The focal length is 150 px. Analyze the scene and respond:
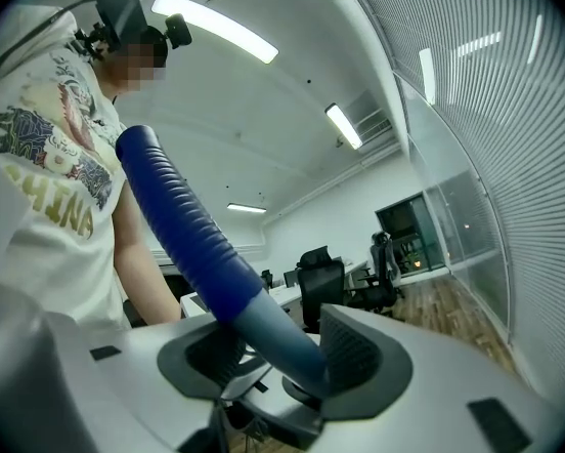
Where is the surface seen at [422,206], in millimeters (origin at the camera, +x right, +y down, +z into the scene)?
(3215, -478, 2842)

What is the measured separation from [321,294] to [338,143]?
8.428 feet

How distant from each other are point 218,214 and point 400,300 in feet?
16.89

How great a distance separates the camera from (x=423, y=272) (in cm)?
281.3

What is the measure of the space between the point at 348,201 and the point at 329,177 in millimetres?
843

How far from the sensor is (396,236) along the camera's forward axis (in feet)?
10.71

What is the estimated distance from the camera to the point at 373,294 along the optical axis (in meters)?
1.56

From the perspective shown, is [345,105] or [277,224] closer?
[345,105]

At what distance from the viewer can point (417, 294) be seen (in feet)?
6.83

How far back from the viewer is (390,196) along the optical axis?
3.16 meters

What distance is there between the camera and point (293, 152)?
3.45 metres

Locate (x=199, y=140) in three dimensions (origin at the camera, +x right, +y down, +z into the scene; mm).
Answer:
(-1547, -1602, 2472)

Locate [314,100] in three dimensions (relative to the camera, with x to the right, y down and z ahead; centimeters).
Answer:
(59.1, -229.8, 236.3)

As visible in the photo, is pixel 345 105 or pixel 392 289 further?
pixel 345 105

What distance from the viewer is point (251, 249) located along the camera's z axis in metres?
5.30

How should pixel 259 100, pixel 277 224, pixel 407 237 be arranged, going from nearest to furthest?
pixel 259 100
pixel 407 237
pixel 277 224

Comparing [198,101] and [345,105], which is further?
[345,105]

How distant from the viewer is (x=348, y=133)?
2.26m

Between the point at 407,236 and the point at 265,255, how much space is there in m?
4.57

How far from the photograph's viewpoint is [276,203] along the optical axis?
5.33 m

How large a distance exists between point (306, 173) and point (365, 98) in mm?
2408

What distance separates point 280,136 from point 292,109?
63.4 centimetres

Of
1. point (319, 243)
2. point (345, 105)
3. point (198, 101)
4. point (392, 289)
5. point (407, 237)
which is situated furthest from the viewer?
point (319, 243)
